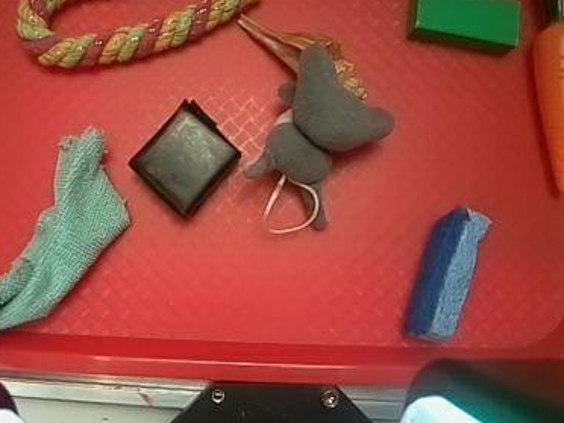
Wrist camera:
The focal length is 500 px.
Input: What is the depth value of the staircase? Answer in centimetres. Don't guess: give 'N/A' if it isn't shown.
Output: N/A
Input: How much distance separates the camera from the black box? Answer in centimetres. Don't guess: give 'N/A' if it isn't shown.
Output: 25.8 cm
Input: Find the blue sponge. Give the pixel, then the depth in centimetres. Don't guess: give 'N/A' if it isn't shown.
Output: (448,273), 26.9 cm
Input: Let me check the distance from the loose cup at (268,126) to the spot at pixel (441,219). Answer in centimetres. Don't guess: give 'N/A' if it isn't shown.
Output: N/A
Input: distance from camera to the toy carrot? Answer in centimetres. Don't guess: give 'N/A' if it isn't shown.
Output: 29.9 cm
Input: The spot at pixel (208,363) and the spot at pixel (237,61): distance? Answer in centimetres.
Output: 17.1 cm
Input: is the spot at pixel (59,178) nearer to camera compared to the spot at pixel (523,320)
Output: yes
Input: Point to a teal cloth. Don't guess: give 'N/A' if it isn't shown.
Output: (41,241)
